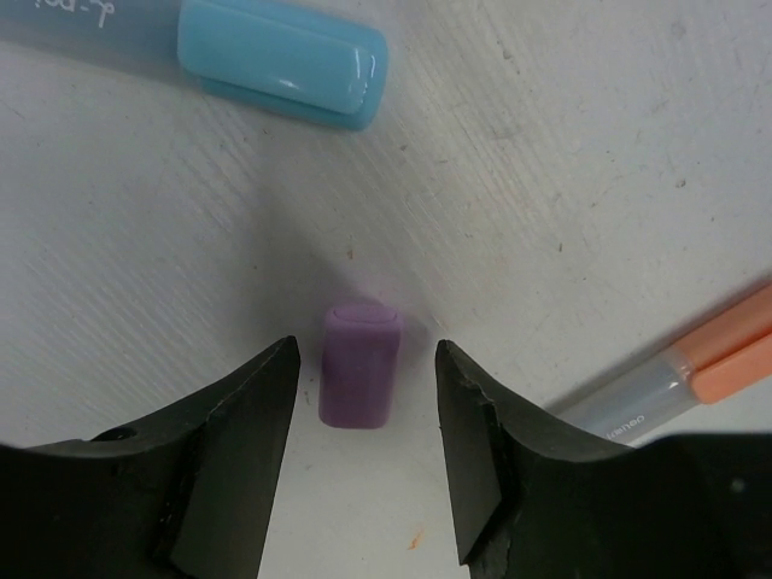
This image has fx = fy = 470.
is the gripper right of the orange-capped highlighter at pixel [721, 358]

No

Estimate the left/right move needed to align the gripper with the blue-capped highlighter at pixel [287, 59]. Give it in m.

Left 0.015 metres

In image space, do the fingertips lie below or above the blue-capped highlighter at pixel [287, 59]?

Below

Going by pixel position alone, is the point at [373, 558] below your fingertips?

Yes

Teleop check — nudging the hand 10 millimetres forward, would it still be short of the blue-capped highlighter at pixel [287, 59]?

Yes

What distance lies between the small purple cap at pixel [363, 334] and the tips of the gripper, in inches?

0.5 inches

